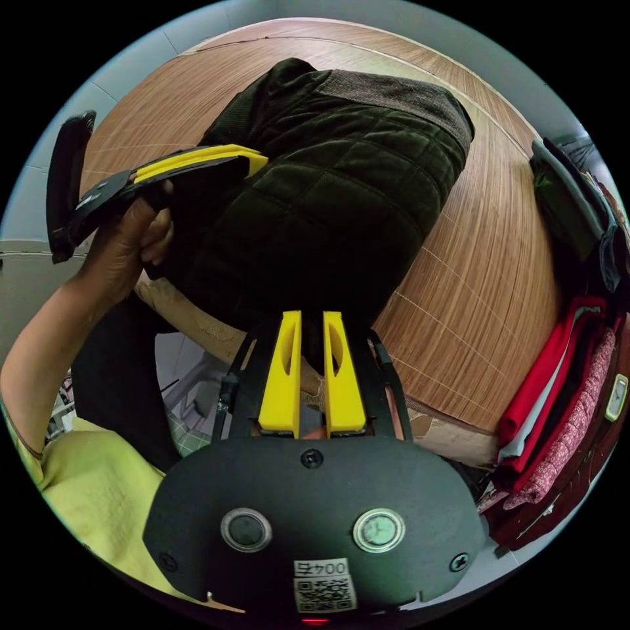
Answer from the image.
The 3D distance between the point at (175, 437) and the point at (379, 246) comes to 0.538 m.
From the viewpoint of this photo, the point at (423, 381) is 0.206 m away.
The picture puts the point at (209, 377) at a depth of 0.606 m.
Along the camera's viewing axis, the point at (175, 437) is 0.306 m out.
Weighing the point at (317, 238) against the point at (453, 384) for camera distance, the nearer is the point at (317, 238).
From where the picture was taken, the point at (422, 274) is about 0.191 m away.
In camera coordinates, the point at (379, 246) has a depth of 0.119 m.
